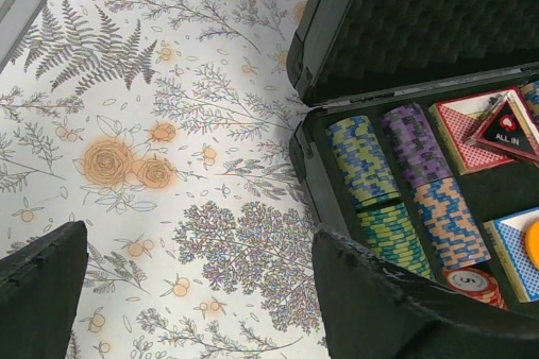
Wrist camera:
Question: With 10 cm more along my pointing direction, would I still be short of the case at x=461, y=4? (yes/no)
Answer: yes

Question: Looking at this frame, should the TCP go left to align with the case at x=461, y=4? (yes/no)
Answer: no

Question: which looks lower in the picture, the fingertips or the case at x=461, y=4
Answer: the fingertips

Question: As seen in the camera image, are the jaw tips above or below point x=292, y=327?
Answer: above

